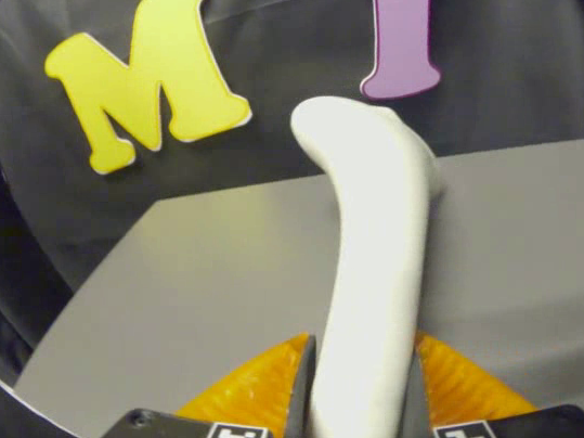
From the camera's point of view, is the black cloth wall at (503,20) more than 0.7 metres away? Nope.
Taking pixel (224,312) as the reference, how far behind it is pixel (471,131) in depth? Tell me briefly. Pixel (471,131) is farther from the camera than pixel (224,312) by 0.338 metres.
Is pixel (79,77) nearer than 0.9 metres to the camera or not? Yep.
